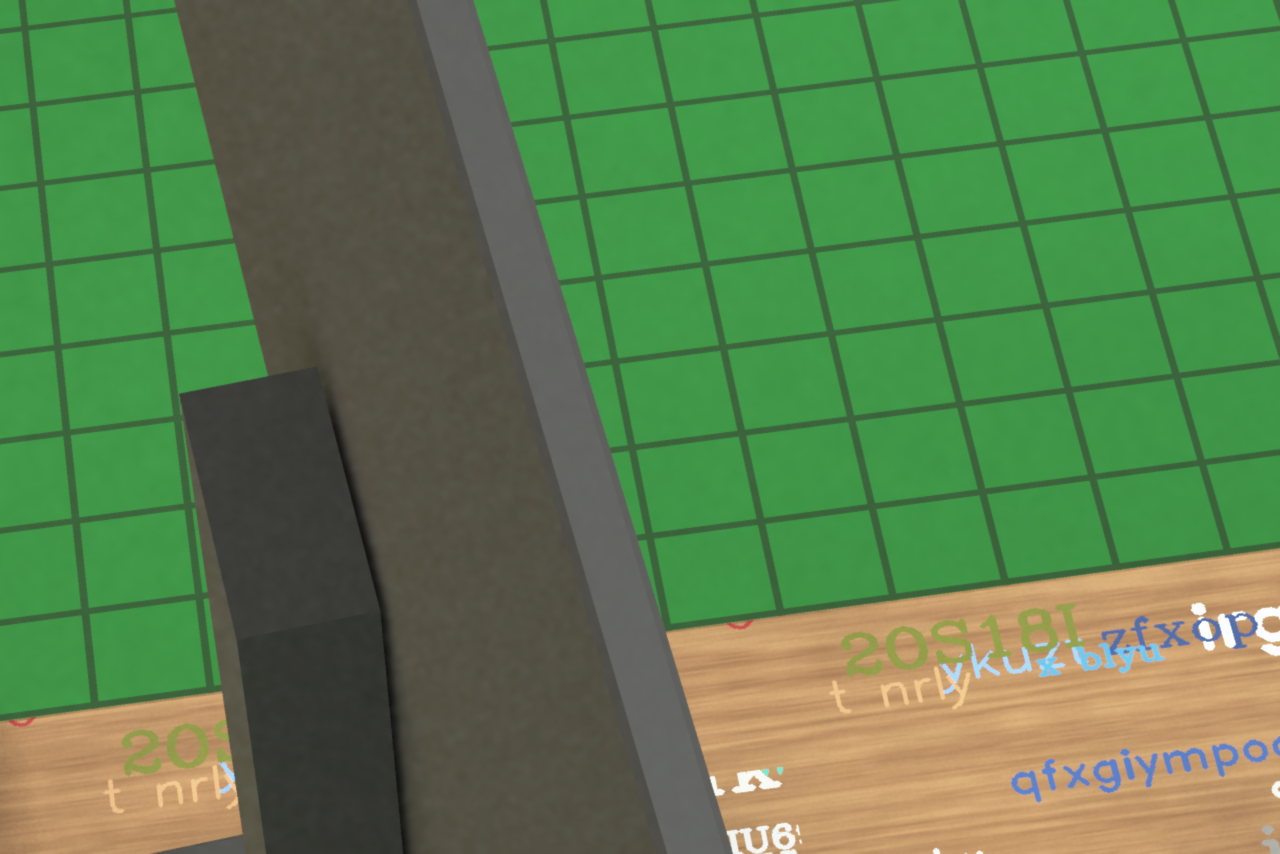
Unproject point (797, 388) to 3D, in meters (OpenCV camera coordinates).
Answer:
(0.077, -0.019, 2.259)

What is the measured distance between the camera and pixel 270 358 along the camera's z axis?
0.97 m

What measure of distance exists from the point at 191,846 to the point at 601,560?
57.8 centimetres

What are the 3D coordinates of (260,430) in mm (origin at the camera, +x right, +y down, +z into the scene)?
(-67, 1, 812)

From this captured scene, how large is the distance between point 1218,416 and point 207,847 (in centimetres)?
123.4

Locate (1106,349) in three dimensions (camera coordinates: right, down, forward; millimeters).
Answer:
(230, -38, 2272)

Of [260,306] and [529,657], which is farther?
[260,306]

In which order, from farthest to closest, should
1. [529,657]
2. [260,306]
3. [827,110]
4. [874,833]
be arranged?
[827,110]
[874,833]
[260,306]
[529,657]

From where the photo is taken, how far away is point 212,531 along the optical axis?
0.80m

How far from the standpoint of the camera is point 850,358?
2270mm

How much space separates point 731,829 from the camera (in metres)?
1.09

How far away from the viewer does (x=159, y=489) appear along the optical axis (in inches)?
87.60

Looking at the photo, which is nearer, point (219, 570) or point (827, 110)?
point (219, 570)

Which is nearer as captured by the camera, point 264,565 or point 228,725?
point 264,565

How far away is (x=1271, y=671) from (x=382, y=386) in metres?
0.45

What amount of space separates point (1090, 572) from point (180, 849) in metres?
1.16

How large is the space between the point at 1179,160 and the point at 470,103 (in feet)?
5.96

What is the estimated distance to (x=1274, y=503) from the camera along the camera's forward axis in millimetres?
2213

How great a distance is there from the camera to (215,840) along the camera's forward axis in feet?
3.55

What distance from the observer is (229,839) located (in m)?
1.08

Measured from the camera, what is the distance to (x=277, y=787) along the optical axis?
82.2 centimetres

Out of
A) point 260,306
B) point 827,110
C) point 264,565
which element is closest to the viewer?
point 264,565

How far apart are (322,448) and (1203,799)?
1.160ft
